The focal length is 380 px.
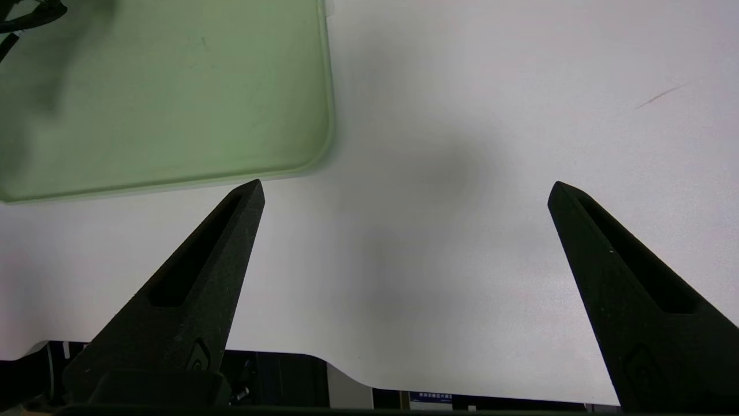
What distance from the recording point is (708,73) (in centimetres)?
20.8

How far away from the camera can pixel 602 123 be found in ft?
0.739

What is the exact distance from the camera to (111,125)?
334mm

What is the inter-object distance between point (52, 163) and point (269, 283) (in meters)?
0.256

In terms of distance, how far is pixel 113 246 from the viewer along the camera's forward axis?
0.348 metres

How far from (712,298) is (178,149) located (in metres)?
0.389

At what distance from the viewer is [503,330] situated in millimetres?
253

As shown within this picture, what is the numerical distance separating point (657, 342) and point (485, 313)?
195mm

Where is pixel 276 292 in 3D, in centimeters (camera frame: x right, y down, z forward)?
(-7.7, 6.6, 30.2)

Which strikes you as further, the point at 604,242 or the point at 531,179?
the point at 531,179

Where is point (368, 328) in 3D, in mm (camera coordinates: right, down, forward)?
(-3, 89, 282)

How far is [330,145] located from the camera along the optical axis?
27.7 centimetres

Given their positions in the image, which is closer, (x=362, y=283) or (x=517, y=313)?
(x=517, y=313)

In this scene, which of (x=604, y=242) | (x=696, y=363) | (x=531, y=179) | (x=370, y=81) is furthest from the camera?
(x=370, y=81)

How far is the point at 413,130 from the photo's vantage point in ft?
0.848

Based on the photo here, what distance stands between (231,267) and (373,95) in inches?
7.74

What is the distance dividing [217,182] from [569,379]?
0.296m

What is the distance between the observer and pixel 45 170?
363 mm

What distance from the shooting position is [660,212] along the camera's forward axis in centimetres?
22.1

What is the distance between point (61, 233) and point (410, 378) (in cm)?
36.2

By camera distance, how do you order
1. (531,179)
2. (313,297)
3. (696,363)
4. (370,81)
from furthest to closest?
(313,297), (370,81), (531,179), (696,363)

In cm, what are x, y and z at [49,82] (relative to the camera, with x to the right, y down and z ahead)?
(-30.5, -12.0, 35.0)
